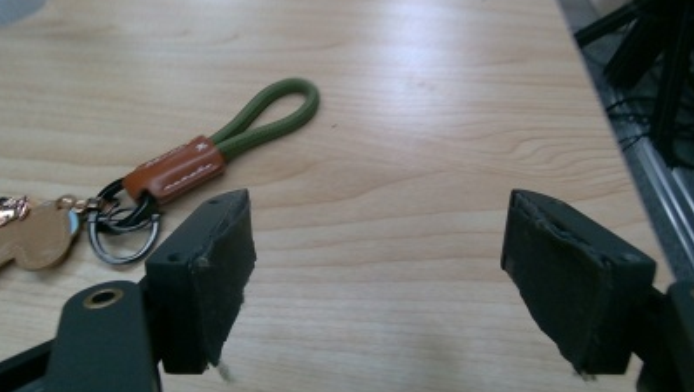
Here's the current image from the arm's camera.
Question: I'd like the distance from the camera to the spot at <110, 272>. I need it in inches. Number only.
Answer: 5.7

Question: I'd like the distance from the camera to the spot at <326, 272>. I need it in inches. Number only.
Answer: 5.8

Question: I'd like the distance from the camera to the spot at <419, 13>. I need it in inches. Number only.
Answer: 10.2

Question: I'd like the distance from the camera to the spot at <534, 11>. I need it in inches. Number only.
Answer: 10.3

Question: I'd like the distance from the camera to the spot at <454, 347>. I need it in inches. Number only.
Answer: 5.2

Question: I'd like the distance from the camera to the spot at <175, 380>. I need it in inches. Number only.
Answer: 4.7

